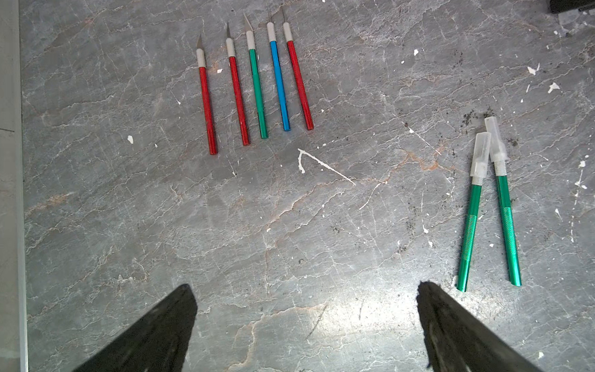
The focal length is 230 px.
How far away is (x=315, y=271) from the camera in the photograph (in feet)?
0.778

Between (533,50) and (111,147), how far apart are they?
0.465 meters

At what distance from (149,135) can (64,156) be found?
0.114 m

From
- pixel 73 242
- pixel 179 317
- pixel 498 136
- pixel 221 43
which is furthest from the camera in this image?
pixel 73 242

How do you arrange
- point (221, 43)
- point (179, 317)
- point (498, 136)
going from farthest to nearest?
point (221, 43)
point (498, 136)
point (179, 317)

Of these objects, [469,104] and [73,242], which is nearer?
[469,104]

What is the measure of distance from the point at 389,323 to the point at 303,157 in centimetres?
17.6

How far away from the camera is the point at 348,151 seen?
23.4 centimetres

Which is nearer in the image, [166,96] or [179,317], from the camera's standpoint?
[179,317]

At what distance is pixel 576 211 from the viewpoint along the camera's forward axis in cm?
20.2

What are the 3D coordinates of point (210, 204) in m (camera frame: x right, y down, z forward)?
(-0.094, 0.018, 0.256)

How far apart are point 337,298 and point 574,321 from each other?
211mm

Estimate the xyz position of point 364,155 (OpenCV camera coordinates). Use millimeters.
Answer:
(69, -31, 232)

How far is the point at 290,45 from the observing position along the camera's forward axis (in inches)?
9.41

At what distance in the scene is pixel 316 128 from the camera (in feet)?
0.786

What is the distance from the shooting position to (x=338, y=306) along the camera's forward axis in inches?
9.18

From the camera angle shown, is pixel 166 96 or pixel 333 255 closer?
pixel 333 255

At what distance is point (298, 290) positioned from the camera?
240mm

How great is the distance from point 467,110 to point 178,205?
319mm

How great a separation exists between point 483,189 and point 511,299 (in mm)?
97

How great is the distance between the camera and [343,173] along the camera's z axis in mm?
234

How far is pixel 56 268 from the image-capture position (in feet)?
0.934

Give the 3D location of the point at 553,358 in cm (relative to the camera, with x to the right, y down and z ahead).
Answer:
(23.0, 14.5, 20.4)
